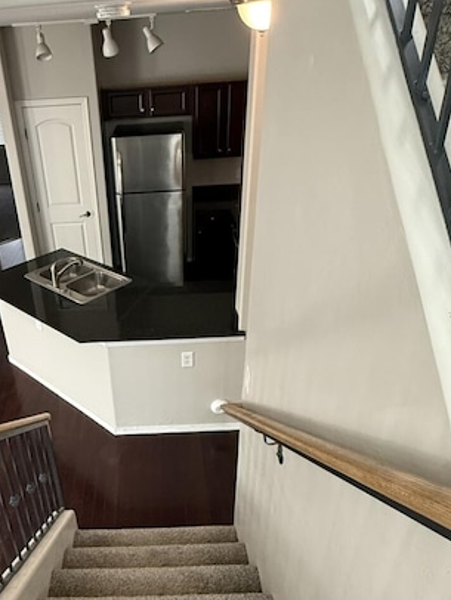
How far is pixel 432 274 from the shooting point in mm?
911

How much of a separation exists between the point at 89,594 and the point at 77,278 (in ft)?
8.89

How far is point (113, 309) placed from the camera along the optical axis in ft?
13.1

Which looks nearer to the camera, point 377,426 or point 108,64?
point 377,426

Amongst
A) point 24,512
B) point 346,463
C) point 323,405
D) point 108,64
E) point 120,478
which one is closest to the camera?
point 346,463

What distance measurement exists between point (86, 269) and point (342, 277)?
354cm

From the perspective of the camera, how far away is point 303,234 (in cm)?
165

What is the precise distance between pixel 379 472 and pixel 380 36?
822 mm

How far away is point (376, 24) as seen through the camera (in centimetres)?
118

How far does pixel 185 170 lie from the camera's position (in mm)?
5738

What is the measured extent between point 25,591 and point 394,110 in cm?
193

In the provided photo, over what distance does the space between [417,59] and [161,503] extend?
10.3ft

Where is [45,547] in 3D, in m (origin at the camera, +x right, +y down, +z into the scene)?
(-0.84, 1.16, 2.34)

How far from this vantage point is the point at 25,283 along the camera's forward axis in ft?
14.6

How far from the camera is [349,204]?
1.25m

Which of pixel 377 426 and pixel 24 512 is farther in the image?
pixel 24 512

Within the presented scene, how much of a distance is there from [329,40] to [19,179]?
4642mm

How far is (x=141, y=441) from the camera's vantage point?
4.02 metres

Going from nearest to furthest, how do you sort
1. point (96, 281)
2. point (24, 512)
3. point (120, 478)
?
point (24, 512)
point (120, 478)
point (96, 281)

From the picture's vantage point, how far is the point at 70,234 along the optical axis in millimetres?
5842

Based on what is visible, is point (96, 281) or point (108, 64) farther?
point (108, 64)

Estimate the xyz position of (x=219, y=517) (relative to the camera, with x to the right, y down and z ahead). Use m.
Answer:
(-0.05, 1.45, 3.51)

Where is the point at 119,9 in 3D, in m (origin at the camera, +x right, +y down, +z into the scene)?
(-0.46, -1.17, 2.32)
